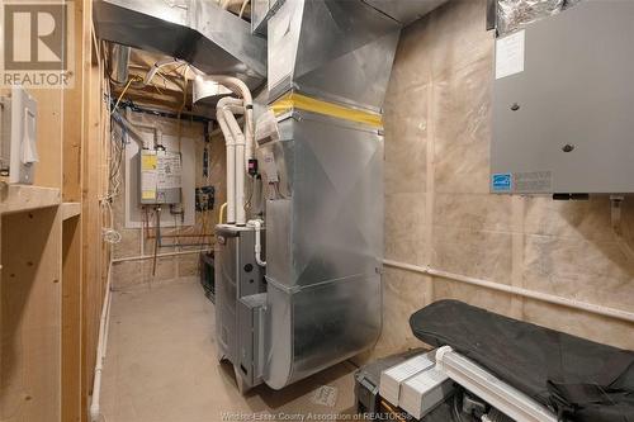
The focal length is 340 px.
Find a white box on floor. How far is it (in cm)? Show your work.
Location: (402, 375)
Edge pixels: (379, 394), (433, 352)
Span in pixels = sqrt((433 - 379)^2 + (394 - 352)^2) = 68 px
True span: about 26.1 cm
Distance = focal length * true span / span in pixels = 340 * 26.1 / 68 = 130.5 cm
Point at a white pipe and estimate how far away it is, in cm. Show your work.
Location: (230, 153)
Edge pixels: (226, 96), (233, 223)
Span in pixels = sqrt((233 - 226)^2 + (223 - 96)^2) = 127 px
True span: about 79.6 cm
Distance = focal length * true span / span in pixels = 340 * 79.6 / 127 = 213.1 cm
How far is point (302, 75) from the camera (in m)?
1.64
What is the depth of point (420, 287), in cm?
184.3
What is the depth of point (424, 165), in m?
1.81
